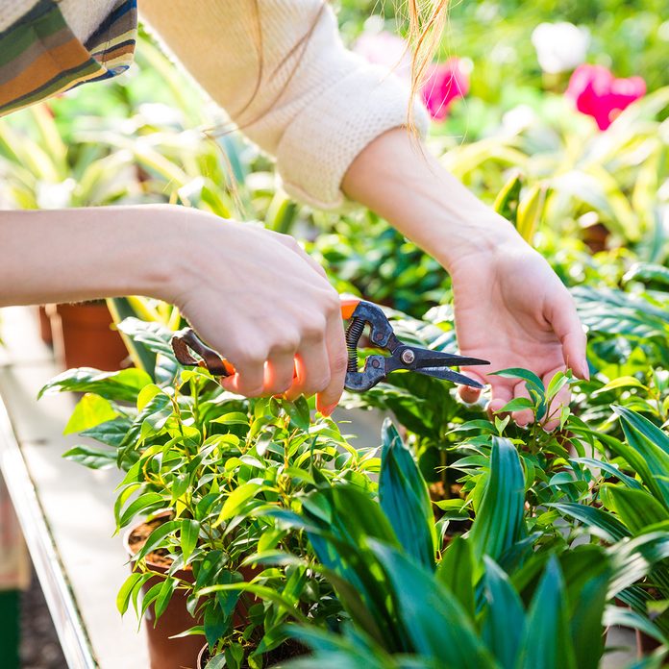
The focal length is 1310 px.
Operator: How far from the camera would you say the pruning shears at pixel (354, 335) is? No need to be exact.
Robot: ~80 centimetres
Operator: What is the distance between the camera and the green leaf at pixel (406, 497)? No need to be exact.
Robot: ~65 centimetres
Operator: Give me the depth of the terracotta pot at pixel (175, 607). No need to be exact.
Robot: ~76 centimetres
